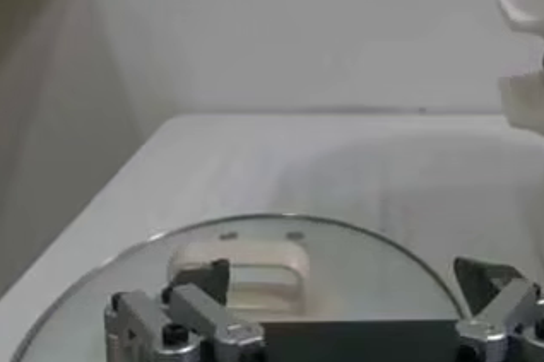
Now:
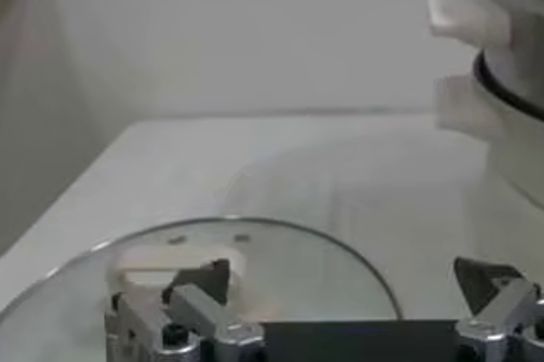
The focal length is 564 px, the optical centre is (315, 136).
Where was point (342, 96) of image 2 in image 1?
[384, 94]
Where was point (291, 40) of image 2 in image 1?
[335, 36]
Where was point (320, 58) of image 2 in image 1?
[363, 55]
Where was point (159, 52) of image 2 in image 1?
[200, 45]
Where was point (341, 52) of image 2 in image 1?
[385, 49]
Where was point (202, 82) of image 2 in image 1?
[242, 77]
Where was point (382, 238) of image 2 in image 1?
[436, 239]
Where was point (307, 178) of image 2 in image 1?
[353, 176]
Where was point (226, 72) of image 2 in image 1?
[267, 67]
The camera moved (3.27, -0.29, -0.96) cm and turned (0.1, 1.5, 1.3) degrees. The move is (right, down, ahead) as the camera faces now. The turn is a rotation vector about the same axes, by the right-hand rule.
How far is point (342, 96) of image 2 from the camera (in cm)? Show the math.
Same point in image 1: (384, 94)
Lens distortion: small
Without the rotation = (384, 94) rotated by (-0.1, -1.5, -1.3) degrees = (368, 94)
Disparity in x = 368 − 342 = 26 px
Pixels from centre = 368 − 315 = 53 px
Depth = (focal length × move right − pixels from centre × move ahead) ÷ disparity = (564 × 3.27 − 53 × (-0.96)) ÷ 26 = (1844.28 − (-50.88)) ÷ 26 = 1895.16 ÷ 26 = 72.9 cm
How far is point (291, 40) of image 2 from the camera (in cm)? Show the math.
Same point in image 1: (335, 36)
Lens distortion: small
Without the rotation = (335, 36) rotated by (-0.1, -1.5, -1.3) degrees = (318, 37)
Disparity in x = 318 − 291 = 27 px
Pixels from centre = 318 − 315 = 3 px
Depth = (focal length × move right − pixels from centre × move ahead) ÷ disparity = (564 × 3.27 − 3 × (-0.96)) ÷ 27 = (1844.28 − (-2.88)) ÷ 27 = 1847.16 ÷ 27 = 68.4 cm
